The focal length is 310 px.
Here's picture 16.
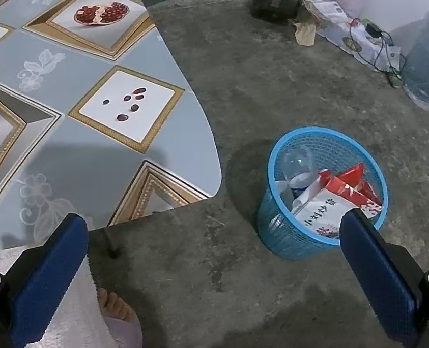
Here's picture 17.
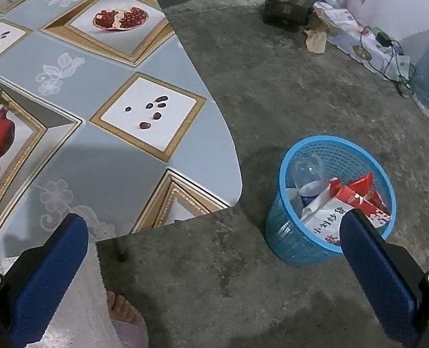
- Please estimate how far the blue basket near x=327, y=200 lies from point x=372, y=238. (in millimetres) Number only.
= 475
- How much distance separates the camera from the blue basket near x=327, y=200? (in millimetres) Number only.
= 543
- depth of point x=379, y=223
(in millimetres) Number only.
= 515
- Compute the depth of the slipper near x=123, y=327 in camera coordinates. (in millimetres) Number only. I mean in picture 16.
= 516
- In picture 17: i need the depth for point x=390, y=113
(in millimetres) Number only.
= 1024
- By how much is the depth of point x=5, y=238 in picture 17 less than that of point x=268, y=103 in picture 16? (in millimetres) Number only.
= 771
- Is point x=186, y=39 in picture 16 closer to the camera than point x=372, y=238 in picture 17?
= No.
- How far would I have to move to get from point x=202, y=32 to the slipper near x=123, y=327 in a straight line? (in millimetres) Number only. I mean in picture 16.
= 1005
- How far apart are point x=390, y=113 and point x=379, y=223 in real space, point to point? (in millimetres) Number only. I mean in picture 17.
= 693
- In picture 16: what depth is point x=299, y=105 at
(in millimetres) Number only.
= 948
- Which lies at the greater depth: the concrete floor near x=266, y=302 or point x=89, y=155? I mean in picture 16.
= concrete floor near x=266, y=302
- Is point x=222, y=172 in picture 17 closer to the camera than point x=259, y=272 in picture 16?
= Yes.
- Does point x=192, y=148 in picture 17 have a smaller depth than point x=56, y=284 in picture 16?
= No.
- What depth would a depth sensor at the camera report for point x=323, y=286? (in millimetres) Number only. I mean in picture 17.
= 663
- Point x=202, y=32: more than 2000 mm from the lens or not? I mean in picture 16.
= No.
